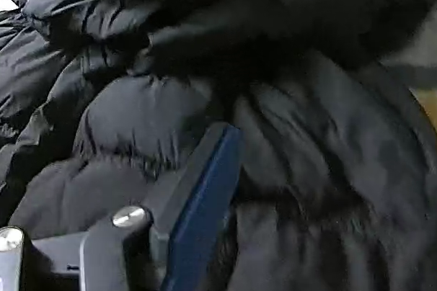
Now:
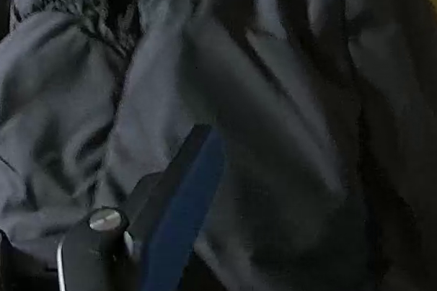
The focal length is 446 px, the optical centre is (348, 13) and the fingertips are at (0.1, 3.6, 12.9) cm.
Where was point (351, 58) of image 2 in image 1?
out of view
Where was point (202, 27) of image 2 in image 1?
[308, 281]
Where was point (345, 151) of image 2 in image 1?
out of view
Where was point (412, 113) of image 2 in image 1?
out of view
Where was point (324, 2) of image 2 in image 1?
[406, 289]
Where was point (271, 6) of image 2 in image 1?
[361, 271]
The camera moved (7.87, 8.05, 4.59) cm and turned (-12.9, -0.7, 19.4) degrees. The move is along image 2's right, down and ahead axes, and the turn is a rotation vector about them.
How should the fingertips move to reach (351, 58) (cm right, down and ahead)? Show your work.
In image 1: out of view, so can't triangulate
Estimated depth ≈ 16.3 cm
Right of the camera = (x − centre x) × depth / focal length = (351 − 348) × 16.3 / 446 = 0.1 cm
Down from the camera = (y − centre y) × depth / focal length = (58 − 13) × 16.3 / 446 = 1.6 cm
From the fingertips = (right, down, depth) − fingertips = (0.1, 1.6, 16.3) − (0.1, 3.6, 12.9) = (0.0, -2.0, 3.4) cm
Between the fingers? no
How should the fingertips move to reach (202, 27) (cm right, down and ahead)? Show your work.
In image 1: (308, 281)
Lens distortion: noticeable, but triangulation still works here
With the camera's turn undone = (308, 281) rotated by (12.9, 0.7, -19.4) degrees = (384, 158)
Shift in x = 384 − 202 = 182 px
Pixels from centre = 384 − 348 = 36 px
Depth = (focal length × move right − pixels from centre × move ahead) / shift = (446 × 7.87 − 36 × 4.59) / 182 = (3510.02 − 165.24) / 182 = 3344.78 / 182 = 18.4 cm
Right of the camera ≈ -6.3 cm
Down from the camera ≈ 0.6 cm
From the fingertips = (right, down, depth) − fingertips = (-6.3, 0.6, 18.4) − (0.1, 3.6, 12.9) = (-6.4, -3.0, 5.5) cm
Between the fingers? no
